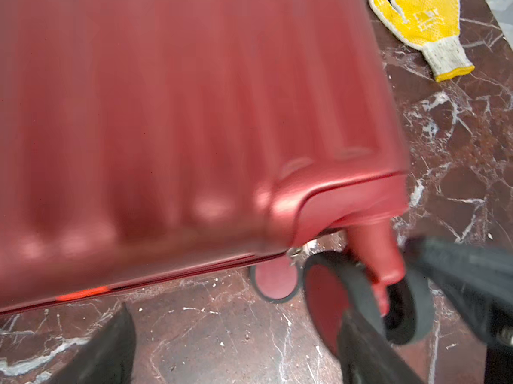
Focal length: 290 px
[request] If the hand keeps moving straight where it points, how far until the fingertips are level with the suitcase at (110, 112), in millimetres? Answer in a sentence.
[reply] In the gripper's forward direction, the gap from the tips to the suitcase at (110, 112) measures 56 mm.
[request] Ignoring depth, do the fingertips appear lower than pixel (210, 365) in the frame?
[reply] No.
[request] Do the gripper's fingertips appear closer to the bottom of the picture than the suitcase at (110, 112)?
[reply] Yes.
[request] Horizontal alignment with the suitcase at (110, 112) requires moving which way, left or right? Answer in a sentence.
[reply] In the photo, the suitcase at (110, 112) is found to the left of the gripper.
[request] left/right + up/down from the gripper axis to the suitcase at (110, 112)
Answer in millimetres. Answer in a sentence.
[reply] To center the suitcase at (110, 112) on the tool axis, the gripper moves 53 mm to the left and 50 mm up.
